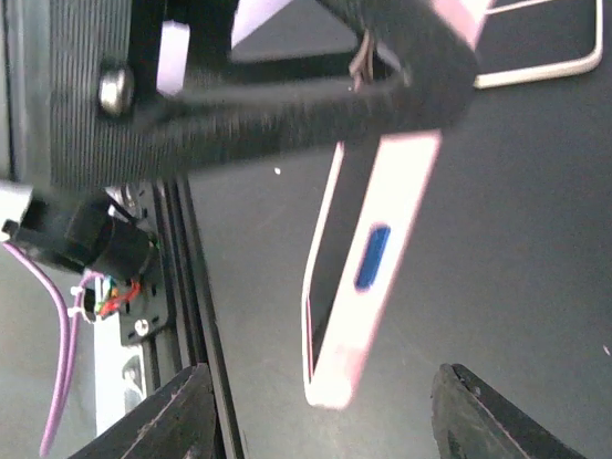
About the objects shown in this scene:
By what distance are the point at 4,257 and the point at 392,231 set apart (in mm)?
781

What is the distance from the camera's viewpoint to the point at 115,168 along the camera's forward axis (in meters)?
0.07

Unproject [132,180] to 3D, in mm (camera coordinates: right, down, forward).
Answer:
(-30, -8, 75)

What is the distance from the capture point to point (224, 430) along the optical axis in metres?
0.36

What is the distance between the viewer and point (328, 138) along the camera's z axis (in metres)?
0.08

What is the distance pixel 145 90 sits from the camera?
7.7 cm

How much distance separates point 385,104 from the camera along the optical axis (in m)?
0.08

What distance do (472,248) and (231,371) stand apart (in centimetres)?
23.0

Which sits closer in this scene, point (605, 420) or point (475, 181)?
point (605, 420)

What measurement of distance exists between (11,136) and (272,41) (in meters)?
0.54

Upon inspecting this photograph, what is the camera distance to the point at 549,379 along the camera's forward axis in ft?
0.86

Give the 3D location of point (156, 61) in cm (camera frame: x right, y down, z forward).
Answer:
(-2.7, -3.0, 7.8)

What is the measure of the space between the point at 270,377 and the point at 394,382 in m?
0.11

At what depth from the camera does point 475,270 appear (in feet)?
1.02

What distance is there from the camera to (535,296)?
0.934ft

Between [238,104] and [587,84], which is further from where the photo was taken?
[587,84]

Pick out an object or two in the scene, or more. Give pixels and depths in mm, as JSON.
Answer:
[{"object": "cased phone", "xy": [365, 268], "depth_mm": 103}]
